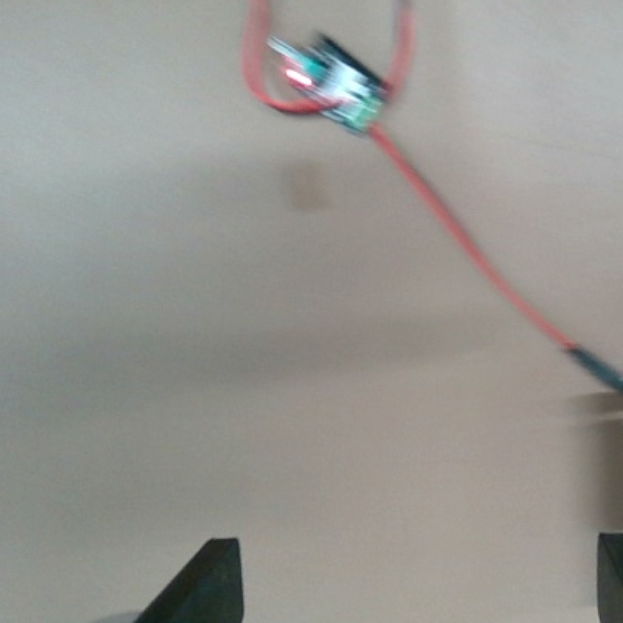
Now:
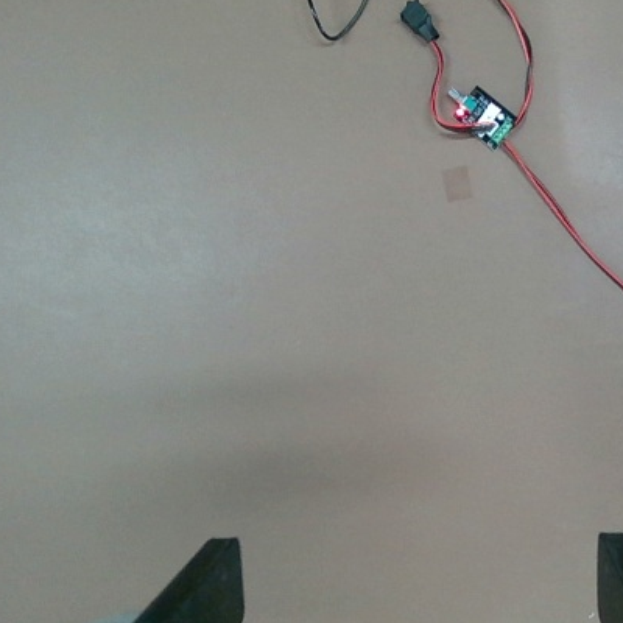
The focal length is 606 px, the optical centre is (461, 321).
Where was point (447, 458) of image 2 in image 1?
[328, 535]
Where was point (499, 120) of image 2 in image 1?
[359, 94]
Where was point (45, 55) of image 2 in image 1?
out of view
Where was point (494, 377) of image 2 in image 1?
[379, 444]
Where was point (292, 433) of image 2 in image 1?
[127, 510]
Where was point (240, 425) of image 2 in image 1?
[59, 502]
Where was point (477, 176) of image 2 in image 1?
[334, 177]
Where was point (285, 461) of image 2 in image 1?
[125, 541]
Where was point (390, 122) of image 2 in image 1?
[193, 94]
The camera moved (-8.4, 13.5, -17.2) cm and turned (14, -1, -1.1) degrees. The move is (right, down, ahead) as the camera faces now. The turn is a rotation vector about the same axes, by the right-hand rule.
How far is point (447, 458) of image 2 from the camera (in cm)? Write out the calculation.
Same point in image 1: (328, 535)
Lens distortion: small
Without the rotation = (328, 535) rotated by (-14, 1, 1.1) degrees = (317, 717)
Shift in y = 717 − 458 = 259 px
Pixels from centre = 717 − 321 = 396 px
Depth = (focal length × move down − pixels from centre × move ahead) ÷ shift = (606 × 13.5 − 396 × (-17.2)) ÷ 259 = (8181 − (-6811.2)) ÷ 259 = 14992.2 ÷ 259 = 57.9 cm
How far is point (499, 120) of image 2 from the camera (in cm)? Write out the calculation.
Same point in image 1: (359, 94)
Lens distortion: small
Without the rotation = (359, 94) rotated by (-14, 1, 1.1) degrees = (378, 250)
Shift in y = 250 − 120 = 130 px
Pixels from centre = 250 − 321 = -71 px
Depth = (focal length × move down − pixels from centre × move ahead) ÷ shift = (606 × 13.5 − (-71) × (-17.2)) ÷ 130 = (8181 − 1221.2) ÷ 130 = 6959.8 ÷ 130 = 53.5 cm
